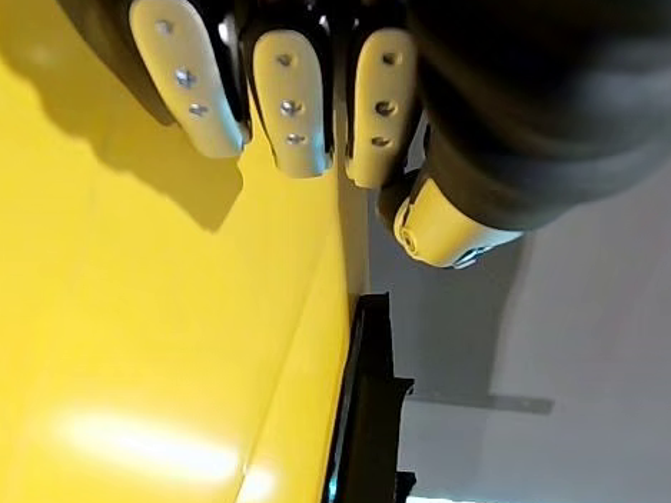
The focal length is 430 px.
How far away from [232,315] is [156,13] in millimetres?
92

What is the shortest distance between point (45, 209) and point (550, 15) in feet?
0.26

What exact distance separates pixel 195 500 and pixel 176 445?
0.90 inches

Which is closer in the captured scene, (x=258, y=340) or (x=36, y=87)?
(x=36, y=87)

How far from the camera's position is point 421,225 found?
0.270 ft

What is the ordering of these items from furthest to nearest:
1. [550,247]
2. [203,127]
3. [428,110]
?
[550,247], [203,127], [428,110]

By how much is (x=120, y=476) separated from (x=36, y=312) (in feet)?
0.15

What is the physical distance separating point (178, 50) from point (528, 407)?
1026mm

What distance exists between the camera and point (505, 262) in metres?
0.75

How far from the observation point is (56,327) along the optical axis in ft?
0.26

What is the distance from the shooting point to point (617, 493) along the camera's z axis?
1035mm

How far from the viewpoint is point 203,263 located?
12.4cm

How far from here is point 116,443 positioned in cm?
9.5

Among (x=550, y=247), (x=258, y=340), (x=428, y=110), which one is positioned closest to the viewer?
(x=428, y=110)

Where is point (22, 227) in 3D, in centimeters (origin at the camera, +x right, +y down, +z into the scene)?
(-4.9, -0.4, 7.1)

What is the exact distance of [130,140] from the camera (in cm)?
9.2

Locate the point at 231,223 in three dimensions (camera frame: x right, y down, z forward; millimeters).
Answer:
(-33, -9, 139)

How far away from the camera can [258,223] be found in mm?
161

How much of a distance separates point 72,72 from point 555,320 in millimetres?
875

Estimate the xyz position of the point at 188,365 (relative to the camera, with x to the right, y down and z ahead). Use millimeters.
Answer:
(-39, 30, 119)

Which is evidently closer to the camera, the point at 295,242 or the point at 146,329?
the point at 146,329

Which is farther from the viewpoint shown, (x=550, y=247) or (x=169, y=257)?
(x=550, y=247)

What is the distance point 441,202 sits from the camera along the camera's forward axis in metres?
0.07
